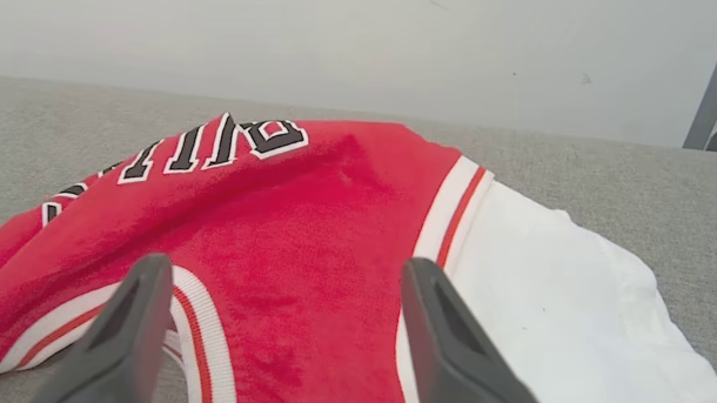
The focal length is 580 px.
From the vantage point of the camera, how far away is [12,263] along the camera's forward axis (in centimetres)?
22.0

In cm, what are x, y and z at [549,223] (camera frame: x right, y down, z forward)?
(8.2, 1.0, 26.9)

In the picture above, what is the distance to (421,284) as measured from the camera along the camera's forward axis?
101 millimetres

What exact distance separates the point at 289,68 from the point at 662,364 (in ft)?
1.483

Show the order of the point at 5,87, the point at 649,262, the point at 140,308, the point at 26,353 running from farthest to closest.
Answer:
the point at 5,87, the point at 649,262, the point at 26,353, the point at 140,308

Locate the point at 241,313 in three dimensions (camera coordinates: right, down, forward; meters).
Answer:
(-0.044, 0.042, 0.215)

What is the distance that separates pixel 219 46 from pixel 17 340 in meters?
0.432

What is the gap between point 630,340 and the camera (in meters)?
0.248

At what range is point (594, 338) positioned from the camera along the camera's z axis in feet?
0.810

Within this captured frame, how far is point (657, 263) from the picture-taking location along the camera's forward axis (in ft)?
0.979

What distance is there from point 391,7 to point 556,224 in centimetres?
34.5

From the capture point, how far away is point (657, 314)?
0.843 feet

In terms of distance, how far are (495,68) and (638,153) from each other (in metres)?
0.213

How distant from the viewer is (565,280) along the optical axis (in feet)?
0.846

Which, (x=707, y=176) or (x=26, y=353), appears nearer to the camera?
(x=26, y=353)

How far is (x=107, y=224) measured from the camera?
0.230 m

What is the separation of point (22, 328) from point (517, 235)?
0.213 meters

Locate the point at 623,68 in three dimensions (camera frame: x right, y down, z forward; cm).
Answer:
(24.0, -12.2, 55.9)

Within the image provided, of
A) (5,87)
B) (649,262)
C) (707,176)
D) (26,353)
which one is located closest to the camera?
(26,353)

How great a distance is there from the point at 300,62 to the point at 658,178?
1.160ft

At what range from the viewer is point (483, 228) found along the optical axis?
0.867 ft

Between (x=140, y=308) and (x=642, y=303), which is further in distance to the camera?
(x=642, y=303)

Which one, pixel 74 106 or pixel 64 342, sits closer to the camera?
pixel 64 342
